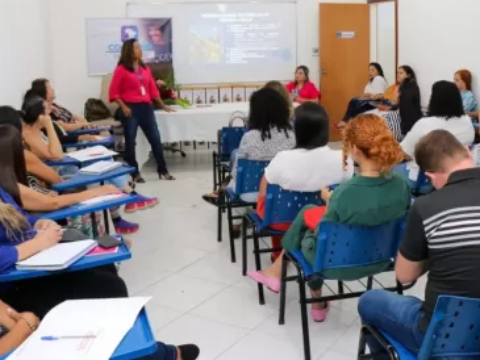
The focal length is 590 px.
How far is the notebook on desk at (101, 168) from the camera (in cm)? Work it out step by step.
Opposite edges: (81, 172), (120, 161)
Physical size ≈ 25.3 cm
Size in the image = √((120 − 81)² + (172 − 161)²) = 41 px
Depth = focal length × physical size / size in the image = 590 × 25.3 / 41 = 364.1 cm
